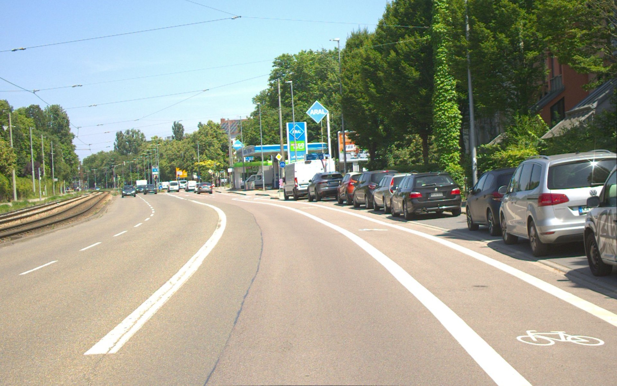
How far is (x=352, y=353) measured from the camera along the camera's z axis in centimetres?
947

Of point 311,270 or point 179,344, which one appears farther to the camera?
point 311,270

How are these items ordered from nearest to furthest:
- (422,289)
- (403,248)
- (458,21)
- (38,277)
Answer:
1. (422,289)
2. (38,277)
3. (403,248)
4. (458,21)

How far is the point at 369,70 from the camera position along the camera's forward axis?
57.5 m

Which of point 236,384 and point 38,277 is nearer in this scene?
point 236,384

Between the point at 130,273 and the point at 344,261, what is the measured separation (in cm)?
362

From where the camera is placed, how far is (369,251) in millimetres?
21299

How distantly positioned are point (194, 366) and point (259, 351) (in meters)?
0.81

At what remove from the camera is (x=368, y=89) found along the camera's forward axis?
65.7 metres

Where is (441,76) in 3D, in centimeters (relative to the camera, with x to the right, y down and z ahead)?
(616, -512, 5036)

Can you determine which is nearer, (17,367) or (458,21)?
(17,367)

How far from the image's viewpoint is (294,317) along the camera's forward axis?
11.8 meters

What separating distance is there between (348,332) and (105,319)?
9.87ft

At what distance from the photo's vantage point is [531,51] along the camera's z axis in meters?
38.7

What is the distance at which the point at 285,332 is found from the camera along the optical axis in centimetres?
1070

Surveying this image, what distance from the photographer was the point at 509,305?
12.9m

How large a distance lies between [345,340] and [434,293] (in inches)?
165

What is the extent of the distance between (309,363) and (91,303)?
5665 millimetres

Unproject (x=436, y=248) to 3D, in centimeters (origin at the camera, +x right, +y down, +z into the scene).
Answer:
(259, 117, 2195)

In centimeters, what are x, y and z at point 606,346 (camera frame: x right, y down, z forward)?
(274, 143, 1004)

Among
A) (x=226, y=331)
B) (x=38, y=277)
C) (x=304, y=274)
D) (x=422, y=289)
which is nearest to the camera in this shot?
(x=226, y=331)

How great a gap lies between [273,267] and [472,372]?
30.5ft

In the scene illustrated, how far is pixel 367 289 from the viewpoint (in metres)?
14.5
